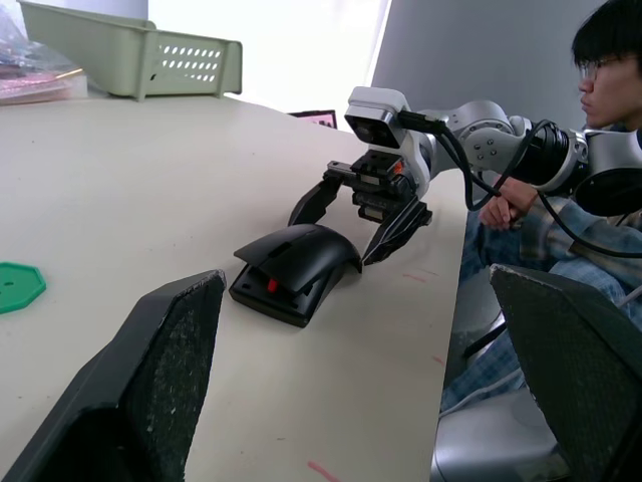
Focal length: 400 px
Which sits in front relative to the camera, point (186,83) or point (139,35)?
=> Point (139,35)
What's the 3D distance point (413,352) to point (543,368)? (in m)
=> 0.174 m
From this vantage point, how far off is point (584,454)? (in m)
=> 0.068 m
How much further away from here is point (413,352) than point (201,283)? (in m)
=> 0.162 m
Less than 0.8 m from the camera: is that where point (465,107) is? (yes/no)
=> Yes
